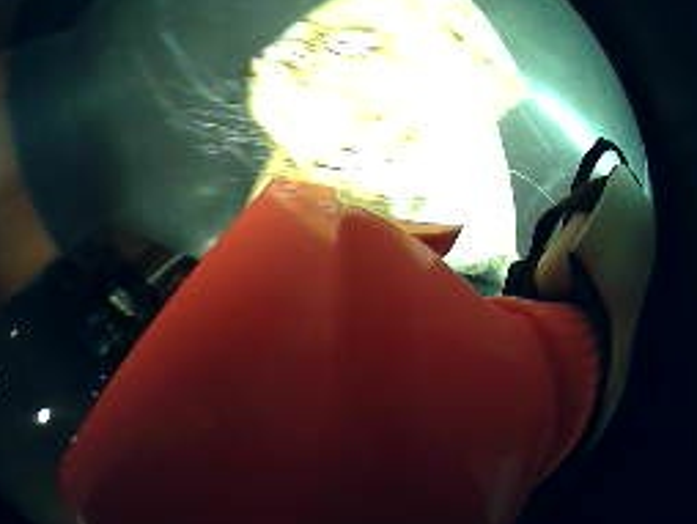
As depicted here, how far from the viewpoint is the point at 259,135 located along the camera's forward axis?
0.19m

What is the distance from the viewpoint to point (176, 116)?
0.18 m

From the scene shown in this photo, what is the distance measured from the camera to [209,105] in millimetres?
168

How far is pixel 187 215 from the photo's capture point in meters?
0.29

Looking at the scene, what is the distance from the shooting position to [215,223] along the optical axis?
0.29 meters

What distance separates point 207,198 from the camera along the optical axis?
10.13 inches

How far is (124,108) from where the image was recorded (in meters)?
0.16

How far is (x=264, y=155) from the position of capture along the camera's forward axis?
20.4cm

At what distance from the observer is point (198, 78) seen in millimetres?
144
